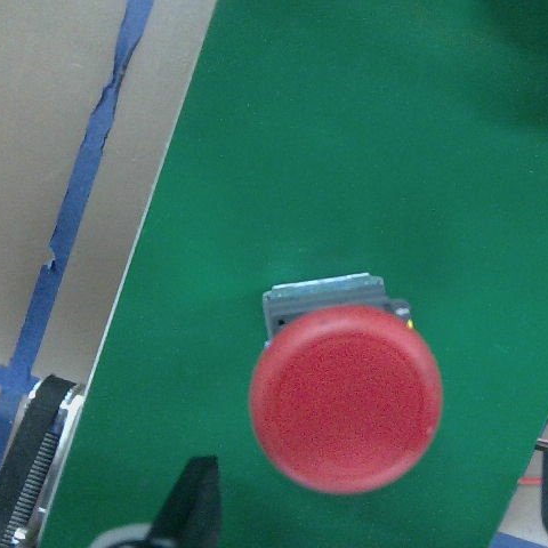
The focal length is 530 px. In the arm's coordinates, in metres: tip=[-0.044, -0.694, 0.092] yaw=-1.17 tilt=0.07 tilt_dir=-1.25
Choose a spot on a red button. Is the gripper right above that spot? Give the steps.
Red button: pixel (347, 388)
Going straight down, the gripper lands at: (368, 437)
Gap right in the picture ≈ -0.011 m
Gap up in the picture ≈ 0.034 m
Picture right, in the arm's axes = (cos(yaw), sin(yaw)) = (cos(-1.17), sin(-1.17)) = (0.390, -0.921)
Picture up, in the arm's axes = (-sin(yaw), cos(yaw)) = (0.921, 0.390)
Move = gap right × picture right + gap up × picture up = -0.011 × (0.390, -0.921) + 0.034 × (0.921, 0.390) = (0.027, 0.023) m
Goal = tip + move = (-0.044, -0.694) + (0.027, 0.023) = (-0.017, -0.671) m
Length of the move = √(0.027² + 0.023²) = 0.035 m
Lined up (within 0.02 m)? 0.035 ≥ 0.02, so no
